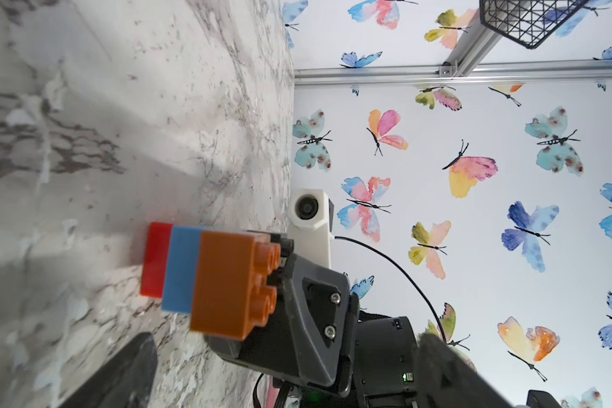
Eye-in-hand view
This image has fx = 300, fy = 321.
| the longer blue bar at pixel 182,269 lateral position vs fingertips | Left 39 mm. |
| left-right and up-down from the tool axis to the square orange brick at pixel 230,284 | Left 17 mm / up 17 mm. |
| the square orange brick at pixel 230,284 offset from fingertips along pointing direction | 7 mm. |
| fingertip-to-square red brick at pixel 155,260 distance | 76 mm. |
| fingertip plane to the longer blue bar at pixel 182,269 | 24 mm. |
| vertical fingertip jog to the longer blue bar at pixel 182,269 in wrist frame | Up 7 mm. |
